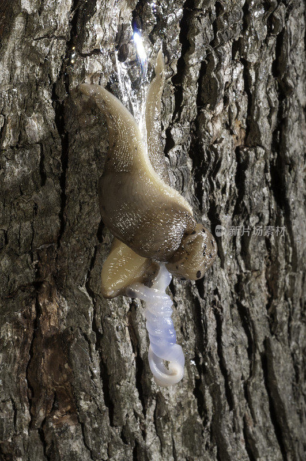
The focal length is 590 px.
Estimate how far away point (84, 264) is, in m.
0.244
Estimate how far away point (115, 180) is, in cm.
23.0
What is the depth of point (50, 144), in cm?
23.8
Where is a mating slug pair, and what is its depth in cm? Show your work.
Pixel: (148, 223)
Edges: (159, 52), (171, 382)
Span in the image = √((171 - 159)² + (382 - 52)²) = 330 px
Real span ≈ 13.0 cm
Depth = focal length · real span / span in the image = 590 · 13.0 / 330 = 23.2 cm
